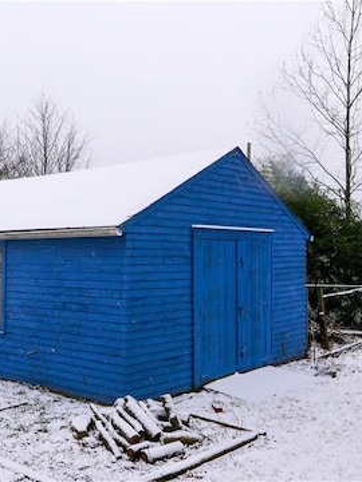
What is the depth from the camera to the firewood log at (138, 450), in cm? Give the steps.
Edges: (131, 460), (153, 441)
True size parallel to the image plane ≈ 29.4 cm
Size in the image = sqrt((153 - 131)^2 + (460 - 441)^2) = 29 px
Focal length ≈ 510 px
Depth = focal length * true size / size in the image = 510 * 29.4 / 29 = 517.0 cm
